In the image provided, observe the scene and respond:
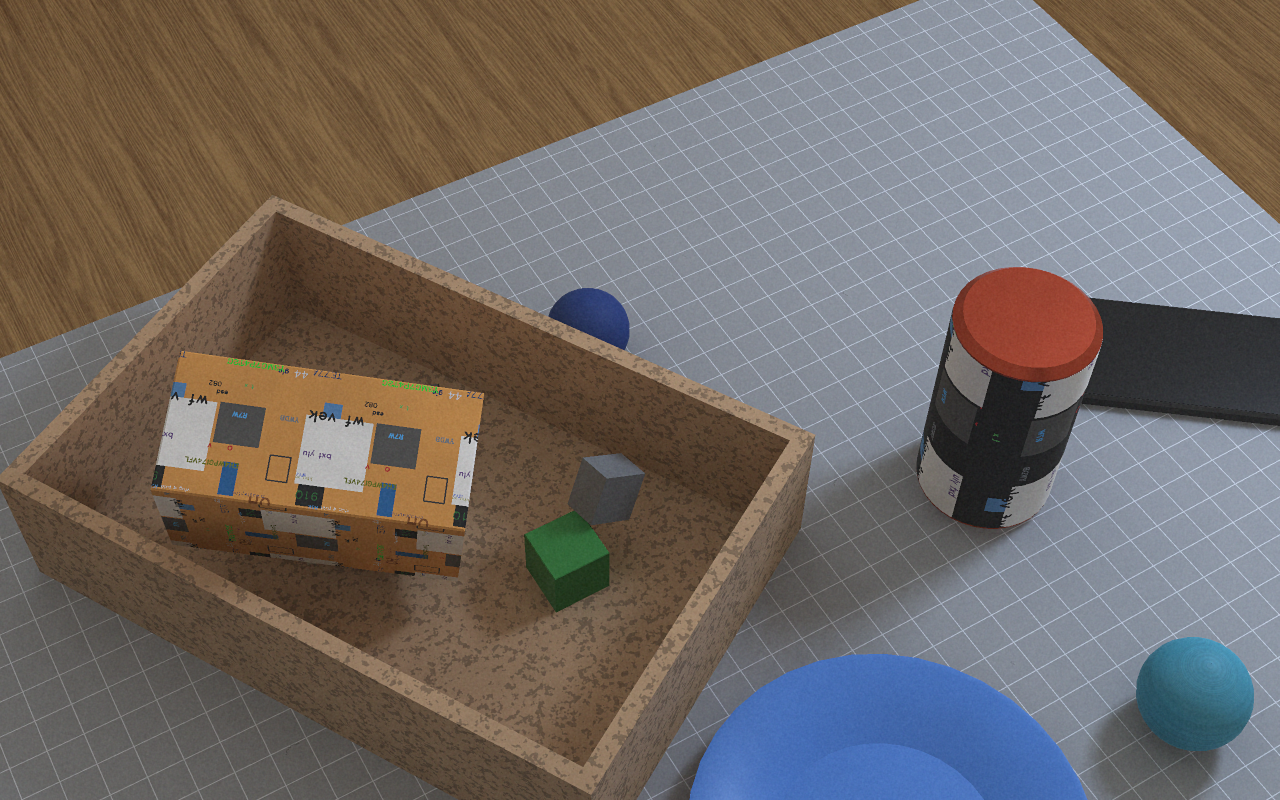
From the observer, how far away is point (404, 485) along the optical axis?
0.722m

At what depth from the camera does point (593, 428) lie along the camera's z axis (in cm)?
85.4

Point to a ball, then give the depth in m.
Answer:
(1195, 694), 0.736 m

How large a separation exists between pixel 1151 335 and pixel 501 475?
0.346 metres

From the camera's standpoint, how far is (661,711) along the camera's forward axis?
2.378 feet

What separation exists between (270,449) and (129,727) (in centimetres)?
15.2

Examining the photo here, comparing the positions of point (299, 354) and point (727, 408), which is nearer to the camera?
point (727, 408)

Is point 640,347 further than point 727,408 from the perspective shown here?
Yes

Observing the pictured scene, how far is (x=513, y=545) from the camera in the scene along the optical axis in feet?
2.713

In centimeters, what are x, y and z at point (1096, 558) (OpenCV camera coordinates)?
(21.8, 7.6, 83.1)

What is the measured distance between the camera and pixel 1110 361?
35.26 inches

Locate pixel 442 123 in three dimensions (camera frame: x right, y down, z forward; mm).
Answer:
(-221, -309, 1944)

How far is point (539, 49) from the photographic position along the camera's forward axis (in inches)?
79.65

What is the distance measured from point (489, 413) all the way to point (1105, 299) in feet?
1.087

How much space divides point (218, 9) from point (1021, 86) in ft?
4.211

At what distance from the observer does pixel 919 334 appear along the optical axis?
91.6cm

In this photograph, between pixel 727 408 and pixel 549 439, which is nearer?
pixel 727 408

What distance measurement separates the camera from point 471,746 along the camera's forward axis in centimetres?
69.9
